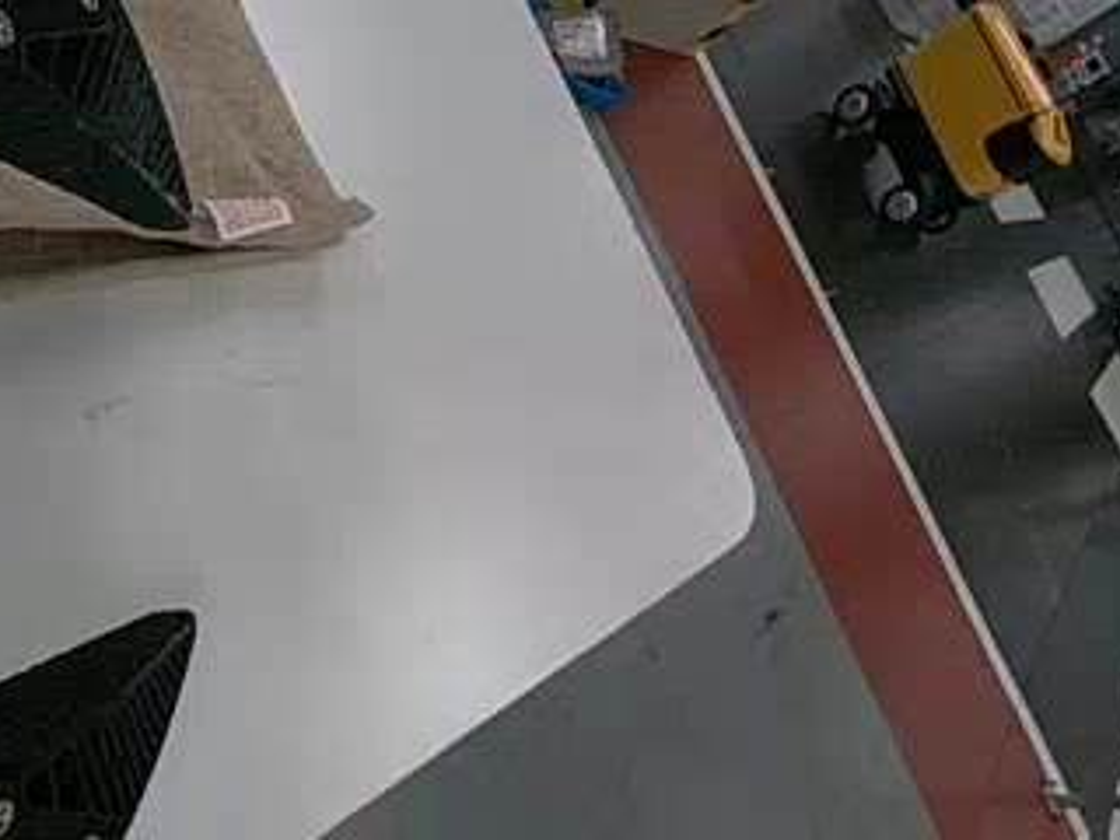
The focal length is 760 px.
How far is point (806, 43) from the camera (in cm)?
390.0
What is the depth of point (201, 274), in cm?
26.0
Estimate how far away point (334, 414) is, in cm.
27.3
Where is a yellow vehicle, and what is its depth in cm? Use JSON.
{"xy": [964, 120], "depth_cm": 326.9}
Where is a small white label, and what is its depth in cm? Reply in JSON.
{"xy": [250, 218], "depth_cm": 25.8}
